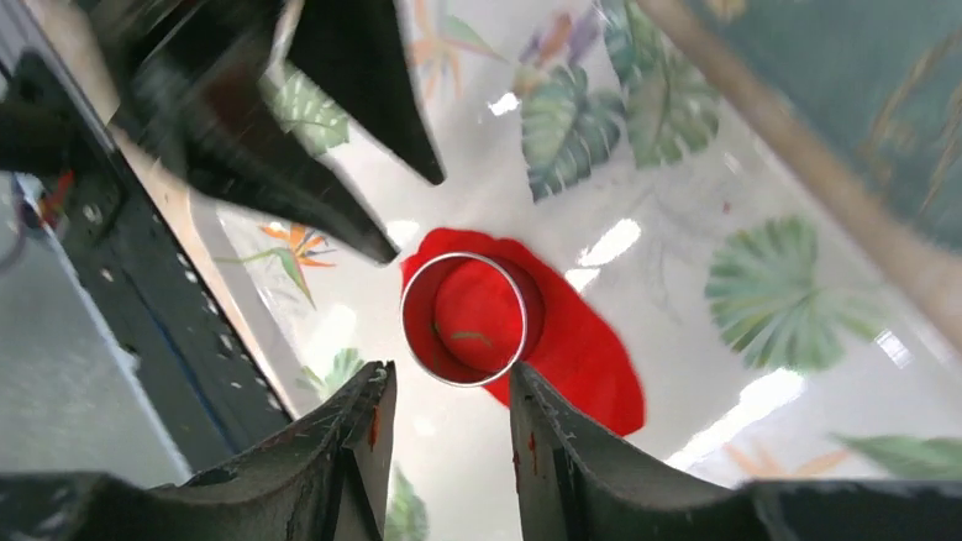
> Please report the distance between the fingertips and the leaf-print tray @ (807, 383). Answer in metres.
approx. 0.186 m
